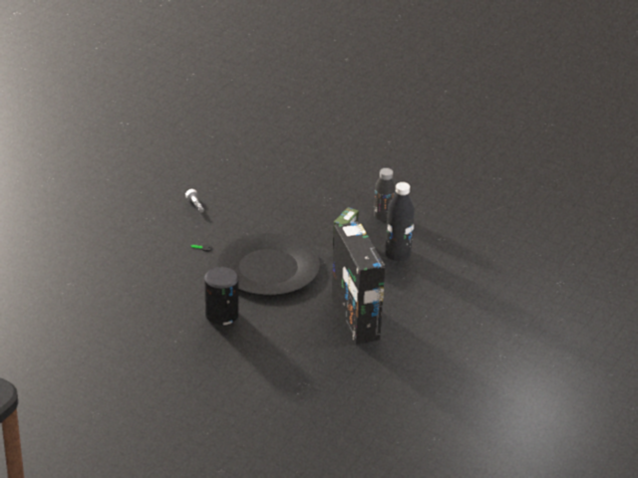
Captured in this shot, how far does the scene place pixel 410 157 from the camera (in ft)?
13.353

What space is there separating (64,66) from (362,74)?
0.821m

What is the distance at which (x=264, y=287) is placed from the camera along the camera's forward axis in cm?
359.8

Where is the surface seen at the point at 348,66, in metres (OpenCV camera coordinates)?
(0.082, -0.481, 4.439)

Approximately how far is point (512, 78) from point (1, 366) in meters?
1.751

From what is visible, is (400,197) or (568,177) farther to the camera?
(568,177)

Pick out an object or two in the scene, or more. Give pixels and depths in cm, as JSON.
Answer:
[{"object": "can", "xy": [221, 296], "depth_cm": 344.8}, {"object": "bottle", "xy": [384, 193], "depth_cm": 379.4}]

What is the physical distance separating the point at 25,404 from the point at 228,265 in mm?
620

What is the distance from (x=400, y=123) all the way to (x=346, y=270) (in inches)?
33.95

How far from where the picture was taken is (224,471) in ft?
10.280

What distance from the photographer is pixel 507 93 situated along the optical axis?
14.262 feet

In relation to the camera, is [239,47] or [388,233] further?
[239,47]

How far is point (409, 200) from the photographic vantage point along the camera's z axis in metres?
3.635

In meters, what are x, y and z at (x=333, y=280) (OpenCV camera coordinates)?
(0.032, 0.092, 3.549)

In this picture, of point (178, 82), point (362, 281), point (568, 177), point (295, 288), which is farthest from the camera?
point (178, 82)

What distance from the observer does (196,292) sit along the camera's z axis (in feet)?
11.788

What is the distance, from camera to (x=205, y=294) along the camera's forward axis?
3.474 meters

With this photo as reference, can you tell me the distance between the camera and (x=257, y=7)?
15.433ft
